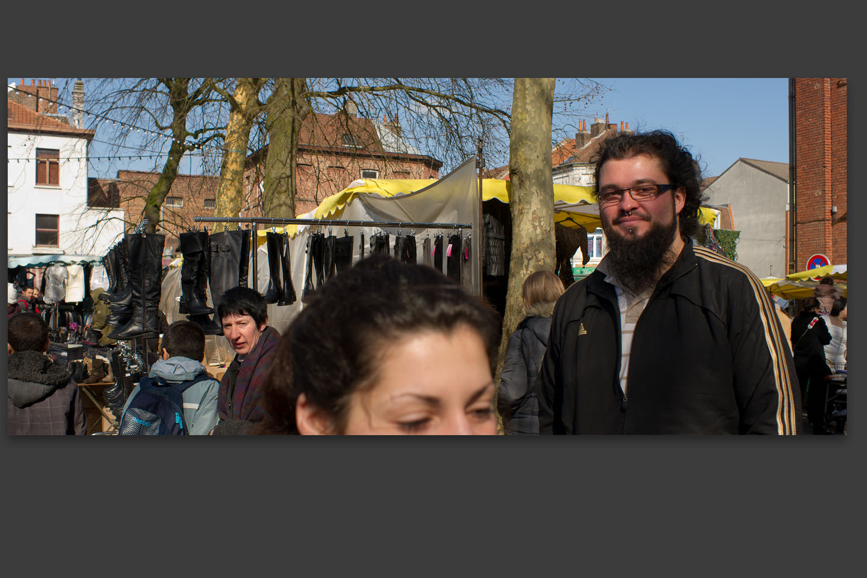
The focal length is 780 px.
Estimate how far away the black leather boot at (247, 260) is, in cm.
466.0
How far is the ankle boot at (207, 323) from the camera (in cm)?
459.0
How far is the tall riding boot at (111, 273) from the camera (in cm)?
490.2
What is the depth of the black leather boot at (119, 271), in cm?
473.8
